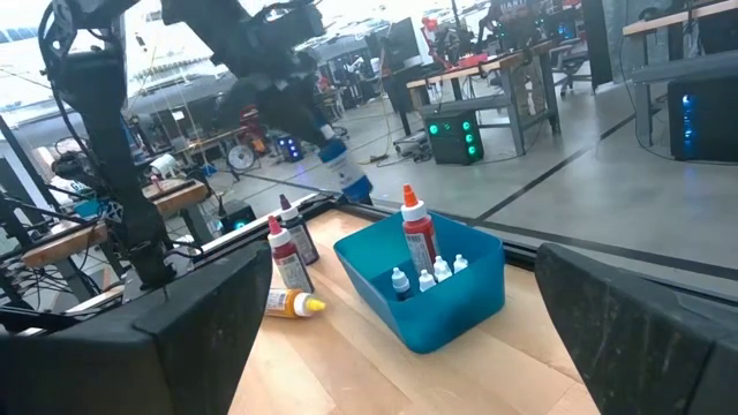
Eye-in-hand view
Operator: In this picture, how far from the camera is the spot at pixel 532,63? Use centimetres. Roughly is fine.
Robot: roughly 310 centimetres
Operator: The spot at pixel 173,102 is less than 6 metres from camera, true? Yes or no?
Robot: yes
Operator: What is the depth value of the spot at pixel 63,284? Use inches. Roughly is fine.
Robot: roughly 67 inches
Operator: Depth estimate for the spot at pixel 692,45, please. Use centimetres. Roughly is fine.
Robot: roughly 208 centimetres
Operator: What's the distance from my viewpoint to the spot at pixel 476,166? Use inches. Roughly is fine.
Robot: roughly 123 inches
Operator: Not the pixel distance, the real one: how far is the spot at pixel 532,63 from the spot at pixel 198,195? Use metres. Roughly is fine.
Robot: roughly 2.85 metres
